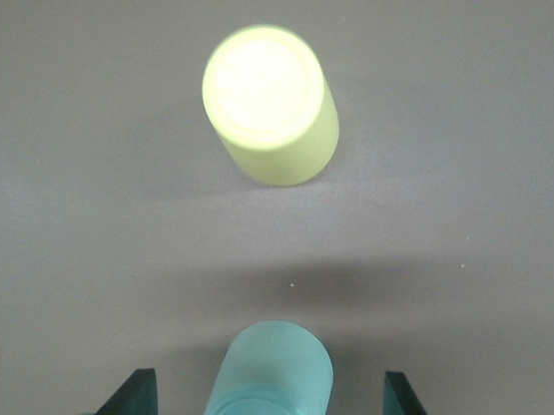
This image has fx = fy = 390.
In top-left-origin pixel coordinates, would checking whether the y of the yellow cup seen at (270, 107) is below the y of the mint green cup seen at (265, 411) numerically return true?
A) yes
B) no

A

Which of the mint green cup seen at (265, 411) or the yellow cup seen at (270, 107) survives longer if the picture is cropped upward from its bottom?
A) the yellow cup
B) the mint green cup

A

